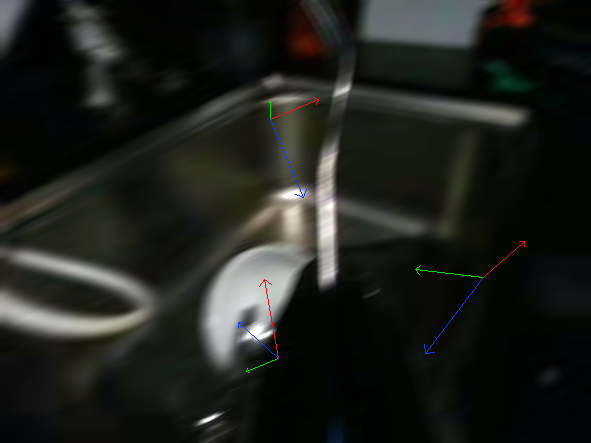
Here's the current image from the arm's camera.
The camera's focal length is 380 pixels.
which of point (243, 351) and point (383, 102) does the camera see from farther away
point (383, 102)
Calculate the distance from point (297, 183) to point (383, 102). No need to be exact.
18 centimetres
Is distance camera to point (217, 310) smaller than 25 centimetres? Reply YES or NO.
NO
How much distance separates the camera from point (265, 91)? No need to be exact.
57 centimetres
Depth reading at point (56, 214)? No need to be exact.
34 centimetres
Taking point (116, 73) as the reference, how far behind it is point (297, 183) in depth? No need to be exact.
23 centimetres
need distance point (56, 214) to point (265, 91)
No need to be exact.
34 centimetres
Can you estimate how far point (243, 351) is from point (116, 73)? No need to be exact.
32 centimetres
